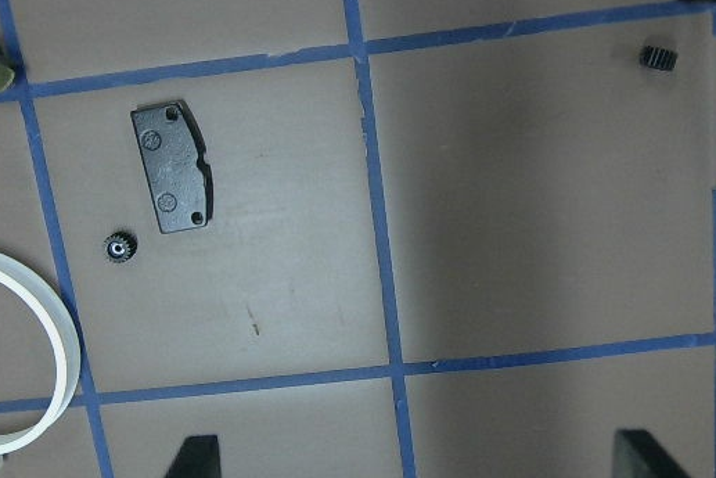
approach-axis distance from fingertips to the small black toothed bearing gear at pixel (x=119, y=245) = 31 centimetres
the small black toothed bearing gear at pixel (x=119, y=245) offset left or right of the jaws = 19 centimetres to the left
